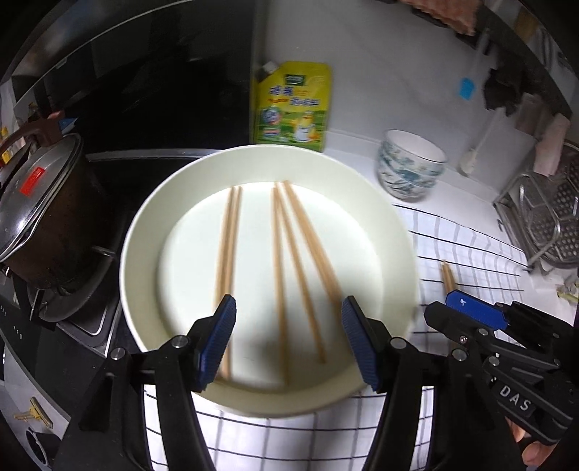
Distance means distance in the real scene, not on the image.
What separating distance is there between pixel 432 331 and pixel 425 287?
0.065 metres

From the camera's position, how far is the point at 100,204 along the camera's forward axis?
20.4cm

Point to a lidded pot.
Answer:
(40,203)

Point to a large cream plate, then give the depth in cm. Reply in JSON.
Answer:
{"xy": [145, 239], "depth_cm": 19.8}

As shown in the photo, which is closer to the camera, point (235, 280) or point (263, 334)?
point (263, 334)

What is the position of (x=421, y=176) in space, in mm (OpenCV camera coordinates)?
(203, -102, 286)

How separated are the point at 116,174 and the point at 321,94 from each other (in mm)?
424

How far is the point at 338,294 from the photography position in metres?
0.225

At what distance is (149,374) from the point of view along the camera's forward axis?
0.060 meters

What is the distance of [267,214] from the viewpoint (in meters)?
0.274

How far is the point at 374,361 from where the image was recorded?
69 millimetres

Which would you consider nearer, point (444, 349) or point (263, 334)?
point (263, 334)

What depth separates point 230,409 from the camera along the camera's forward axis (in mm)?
112

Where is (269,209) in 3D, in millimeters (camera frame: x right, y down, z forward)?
(-26, -42, 278)

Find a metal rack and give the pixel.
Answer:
(550, 217)

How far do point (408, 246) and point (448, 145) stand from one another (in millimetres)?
344

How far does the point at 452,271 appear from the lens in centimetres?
28.8

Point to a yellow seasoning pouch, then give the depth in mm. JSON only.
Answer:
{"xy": [291, 101], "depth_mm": 334}

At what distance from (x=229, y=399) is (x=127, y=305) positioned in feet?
0.357

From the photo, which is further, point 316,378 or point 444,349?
point 444,349

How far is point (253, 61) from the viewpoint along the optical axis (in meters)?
0.233
